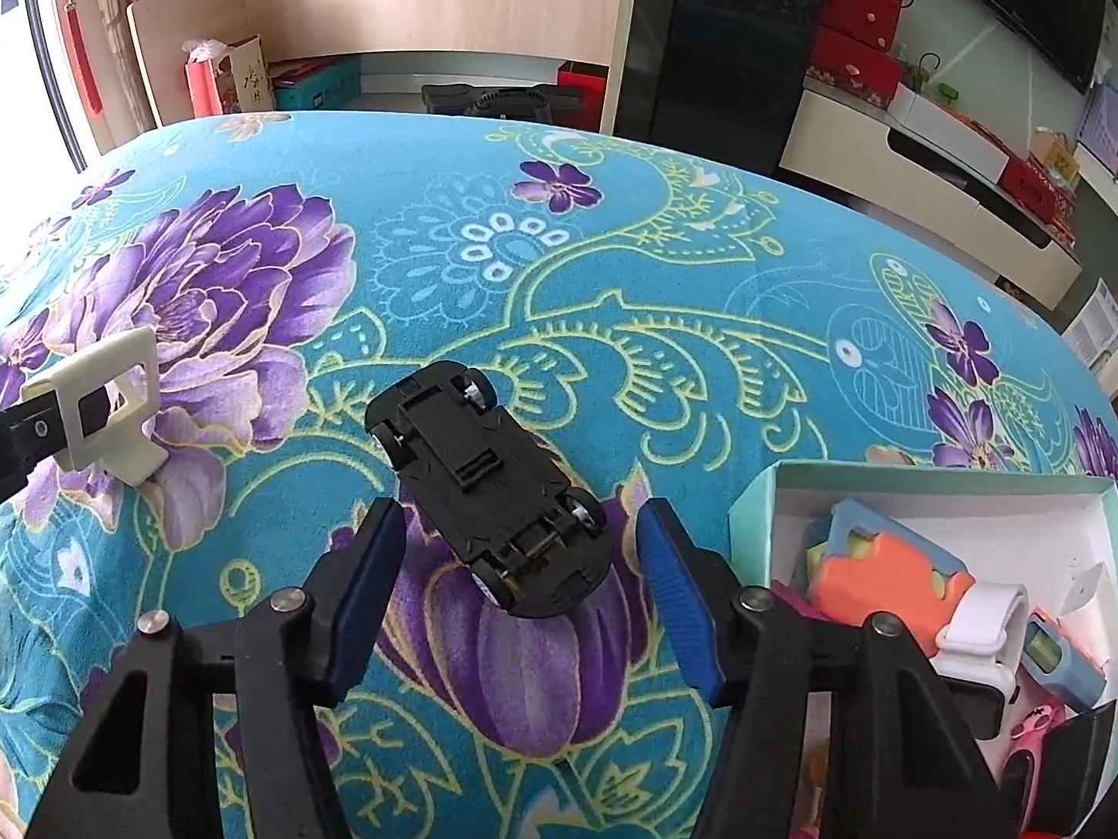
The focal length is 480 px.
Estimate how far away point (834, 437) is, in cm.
14.8
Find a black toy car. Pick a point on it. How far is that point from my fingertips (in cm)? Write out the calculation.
Where the fingertips would meet: at (520, 516), depth ≈ 12.9 cm
Black toy car: at (492, 489), depth ≈ 11.5 cm
Forward = object depth − fingertip depth = 11.5 − 12.9 = -1.4 cm
Right of the fingertips ≈ -0.7 cm
Down from the fingertips ≈ -1.1 cm
Distance = √(forward² + right² + down²) = √((-1.4)² + (-0.7)² + (-1.1)²) = 1.9 cm
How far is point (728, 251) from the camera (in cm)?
19.8
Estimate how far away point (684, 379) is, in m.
0.16
